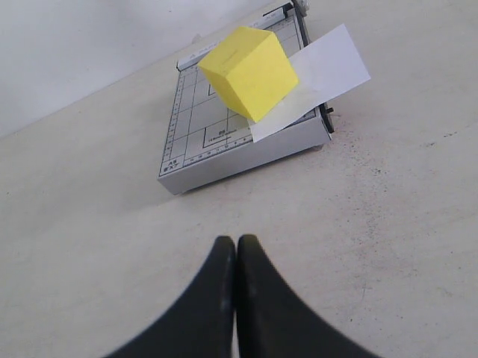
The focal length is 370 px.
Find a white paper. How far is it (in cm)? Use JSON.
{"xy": [329, 67], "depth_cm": 35.0}
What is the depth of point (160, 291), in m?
0.336
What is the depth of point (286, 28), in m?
0.449
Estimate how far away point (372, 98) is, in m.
0.360
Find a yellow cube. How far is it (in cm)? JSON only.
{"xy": [249, 71], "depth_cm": 33.1}
